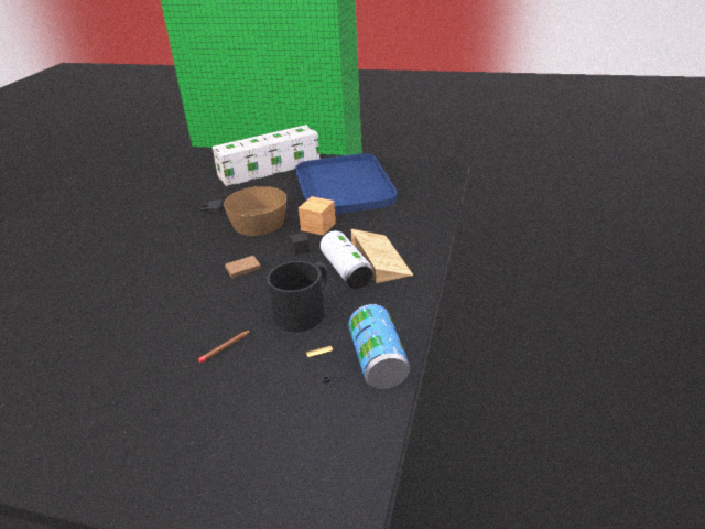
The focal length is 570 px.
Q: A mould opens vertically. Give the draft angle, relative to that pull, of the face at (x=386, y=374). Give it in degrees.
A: 0
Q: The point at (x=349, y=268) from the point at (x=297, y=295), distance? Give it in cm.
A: 14
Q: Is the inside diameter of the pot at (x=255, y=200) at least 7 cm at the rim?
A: yep
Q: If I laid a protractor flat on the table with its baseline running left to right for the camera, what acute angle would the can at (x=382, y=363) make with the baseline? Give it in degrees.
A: 79
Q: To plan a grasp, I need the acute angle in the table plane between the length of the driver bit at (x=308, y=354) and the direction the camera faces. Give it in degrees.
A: 74
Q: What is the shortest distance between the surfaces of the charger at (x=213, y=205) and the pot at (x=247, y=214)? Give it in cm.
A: 5
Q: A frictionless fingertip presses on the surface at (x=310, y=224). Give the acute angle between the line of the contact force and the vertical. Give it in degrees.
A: 90
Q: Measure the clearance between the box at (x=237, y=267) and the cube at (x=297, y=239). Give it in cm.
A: 7
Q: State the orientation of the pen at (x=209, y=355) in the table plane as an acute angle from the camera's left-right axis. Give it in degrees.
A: 45
